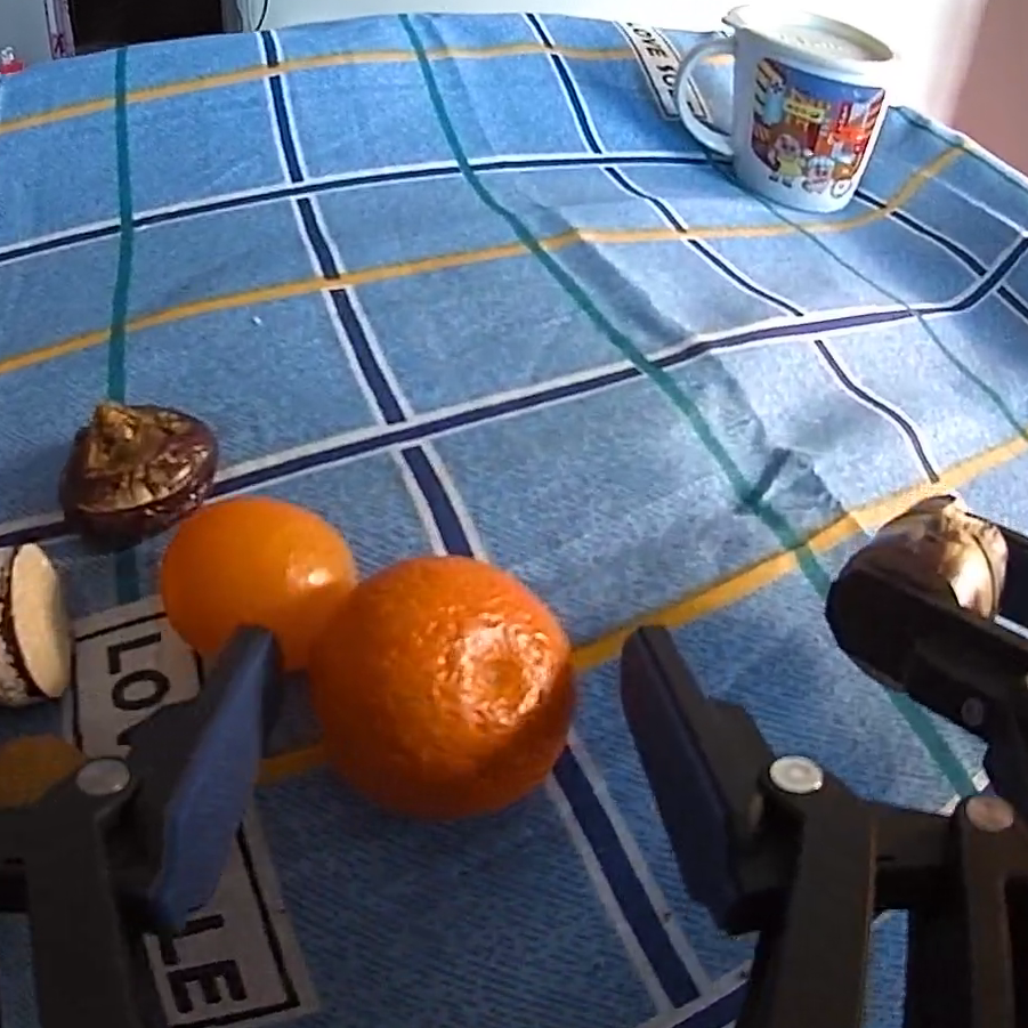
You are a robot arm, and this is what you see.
Looking at this photo, what's the depth of the orange at x=443, y=668? Round it.
=> Roughly 10 cm from the viewpoint.
What's the actual width across the orange at x=443, y=668? Round it.
=> It measures about 4 cm.
